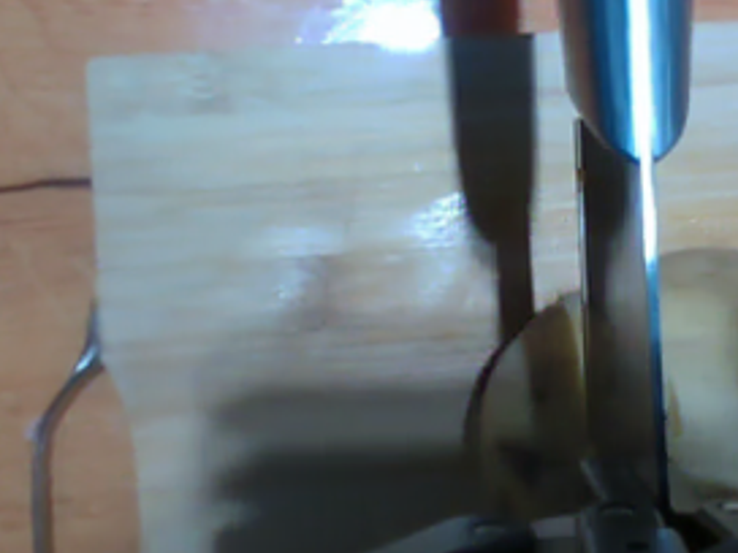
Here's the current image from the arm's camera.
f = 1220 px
Prompt: Under 10 cm from the camera, the knife located at <619, 44>? (Y/N)
Response: N

Prompt: What is the direct line distance between the knife located at <619, 44> and pixel <454, 456>? Roughly is fine. Answer in a sentence.
Response: The vector from the knife located at <619, 44> to pixel <454, 456> has a length of 16 cm.

Prompt: What's the depth to pixel <329, 432>? Roughly is fine. Answer in a sentence.
Response: The picture puts pixel <329, 432> at a depth of 32 cm.

Prompt: Kindly provide the distance between pixel <649, 120> and pixel <723, 136>. Roughly is fine. Answer in a sentence.
Response: The distance from pixel <649, 120> to pixel <723, 136> is 15 cm.

